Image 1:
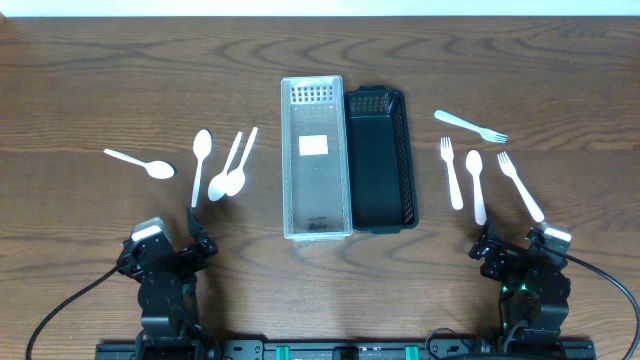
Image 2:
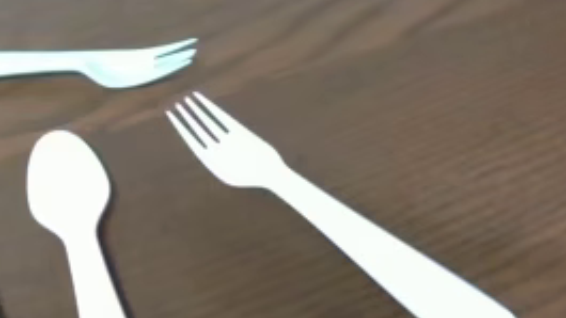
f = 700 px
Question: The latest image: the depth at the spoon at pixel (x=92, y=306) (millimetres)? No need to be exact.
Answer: 245 mm.

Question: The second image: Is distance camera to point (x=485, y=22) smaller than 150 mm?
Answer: No.

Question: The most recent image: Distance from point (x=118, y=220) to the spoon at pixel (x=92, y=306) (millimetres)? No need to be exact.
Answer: 41 mm.

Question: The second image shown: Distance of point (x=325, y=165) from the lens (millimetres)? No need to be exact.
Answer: 289 mm.

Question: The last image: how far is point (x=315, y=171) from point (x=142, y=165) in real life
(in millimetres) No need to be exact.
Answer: 73 mm.

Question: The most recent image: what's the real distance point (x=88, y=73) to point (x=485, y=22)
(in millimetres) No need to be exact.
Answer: 189 mm.

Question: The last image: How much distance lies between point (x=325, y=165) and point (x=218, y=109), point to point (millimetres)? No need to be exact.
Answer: 58 mm.

